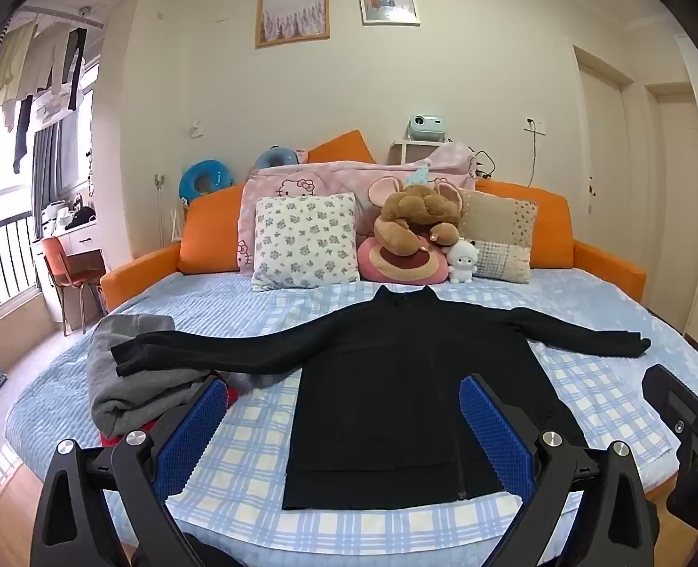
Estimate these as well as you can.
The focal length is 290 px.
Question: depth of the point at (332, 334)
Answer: About 67.9 centimetres.

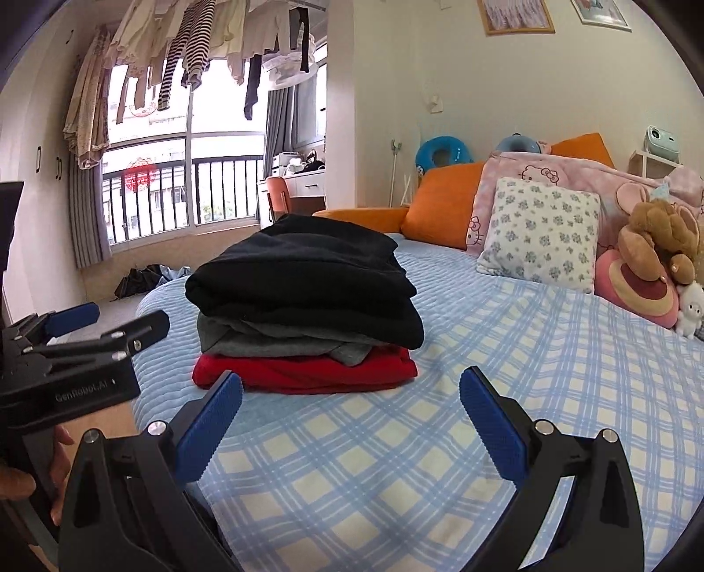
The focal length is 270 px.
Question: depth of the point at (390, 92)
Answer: About 129.3 centimetres.

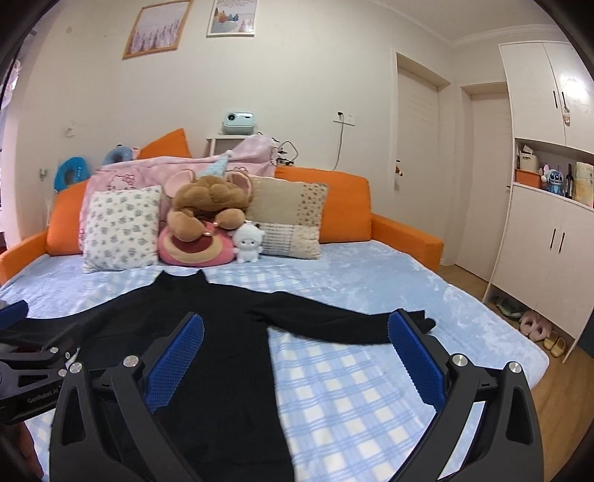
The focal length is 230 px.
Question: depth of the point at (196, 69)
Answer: About 102.8 centimetres.

